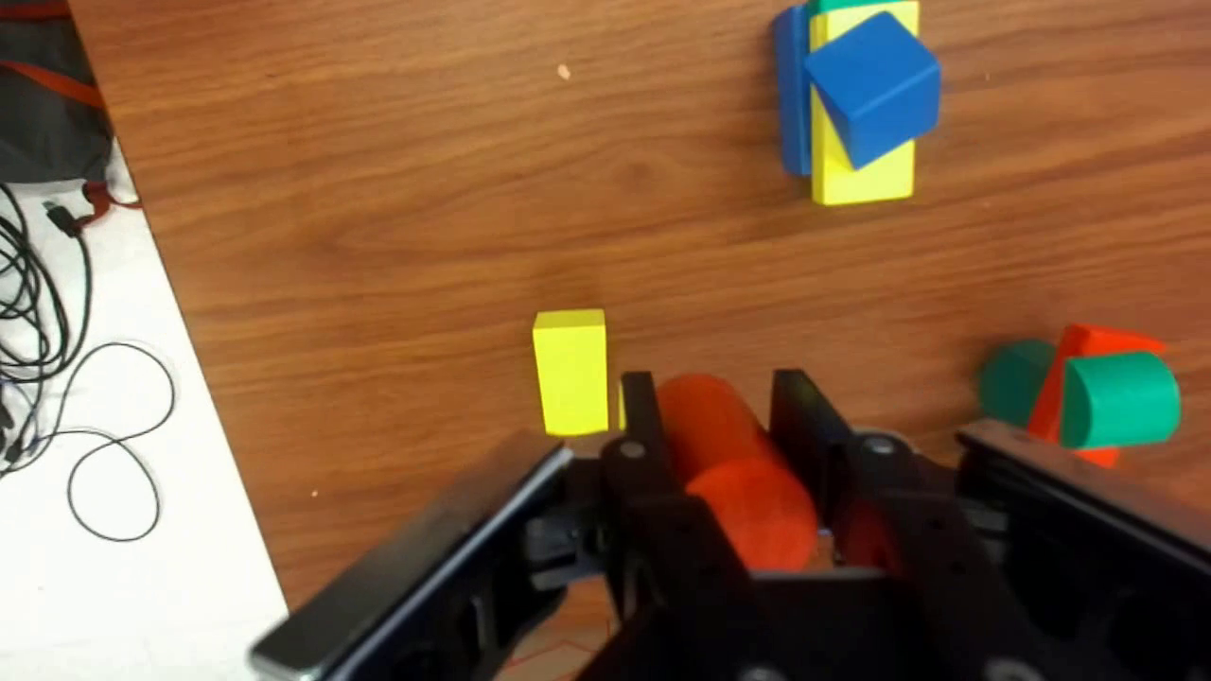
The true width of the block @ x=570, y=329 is 2.9cm.
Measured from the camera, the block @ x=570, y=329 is 28.5cm away.
